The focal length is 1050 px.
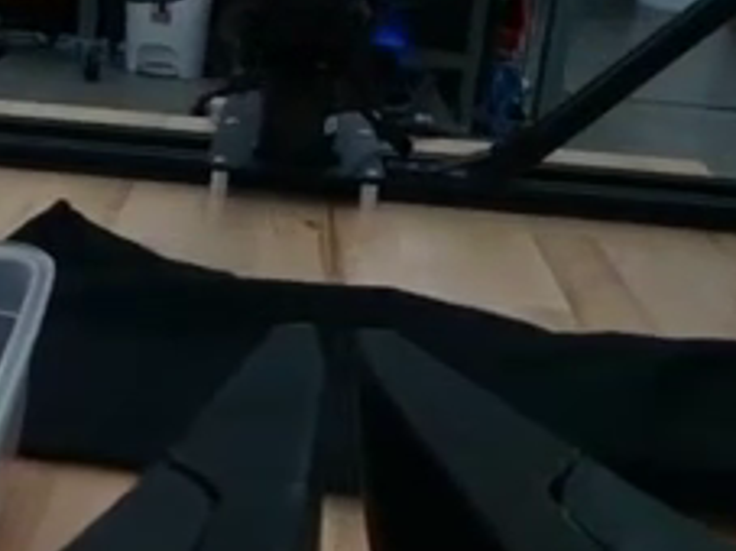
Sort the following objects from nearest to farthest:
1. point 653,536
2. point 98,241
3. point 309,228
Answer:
point 653,536, point 98,241, point 309,228

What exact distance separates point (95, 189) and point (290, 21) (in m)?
0.184

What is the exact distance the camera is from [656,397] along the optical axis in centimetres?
50.1

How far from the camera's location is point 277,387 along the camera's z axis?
0.291 feet

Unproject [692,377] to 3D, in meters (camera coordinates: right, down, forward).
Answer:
(0.151, 0.047, 0.518)

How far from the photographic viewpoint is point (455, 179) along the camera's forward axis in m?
0.783

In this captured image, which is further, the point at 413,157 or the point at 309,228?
the point at 413,157

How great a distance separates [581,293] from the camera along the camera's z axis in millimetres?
666

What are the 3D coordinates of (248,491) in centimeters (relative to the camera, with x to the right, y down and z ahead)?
(-0.8, 1.4, 7.1)

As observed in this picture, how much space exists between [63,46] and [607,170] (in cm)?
444.1

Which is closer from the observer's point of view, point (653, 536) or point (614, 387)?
point (653, 536)

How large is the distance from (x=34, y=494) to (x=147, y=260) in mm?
211

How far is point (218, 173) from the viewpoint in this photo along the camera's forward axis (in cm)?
76.4

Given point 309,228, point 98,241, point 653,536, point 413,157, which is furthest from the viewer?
point 413,157

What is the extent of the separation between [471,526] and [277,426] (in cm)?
1.7

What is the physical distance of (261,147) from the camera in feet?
2.522

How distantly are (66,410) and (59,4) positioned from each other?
4777 mm

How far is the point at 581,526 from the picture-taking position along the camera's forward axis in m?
0.068

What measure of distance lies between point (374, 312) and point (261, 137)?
0.840 feet

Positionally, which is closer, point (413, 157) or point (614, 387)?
point (614, 387)

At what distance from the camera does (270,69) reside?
0.748m

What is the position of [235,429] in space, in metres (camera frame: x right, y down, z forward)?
(-0.010, 0.012, 0.080)

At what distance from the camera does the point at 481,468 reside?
2.97 inches
